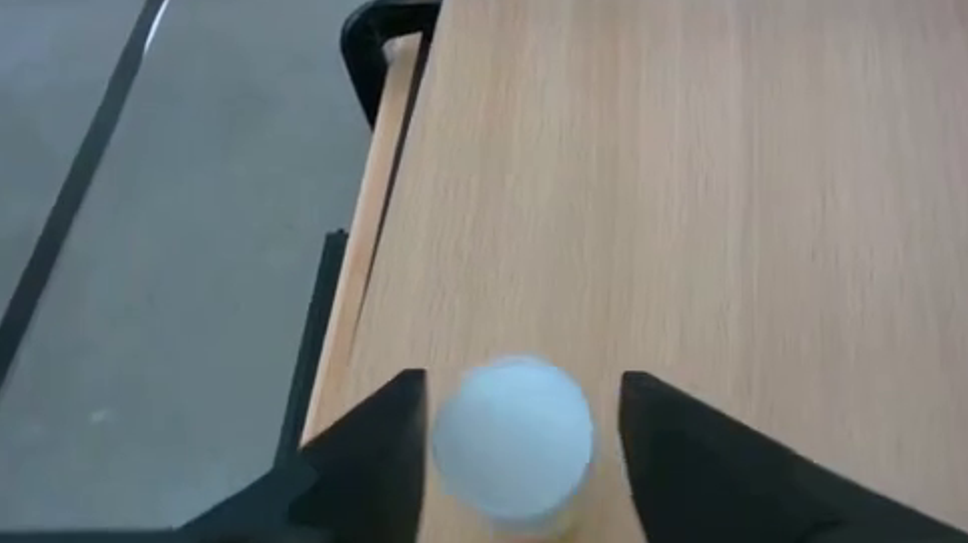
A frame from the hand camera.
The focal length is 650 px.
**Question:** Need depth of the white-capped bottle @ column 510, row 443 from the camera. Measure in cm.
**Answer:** 9.9 centimetres

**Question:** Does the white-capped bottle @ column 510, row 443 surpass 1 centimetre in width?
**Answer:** yep

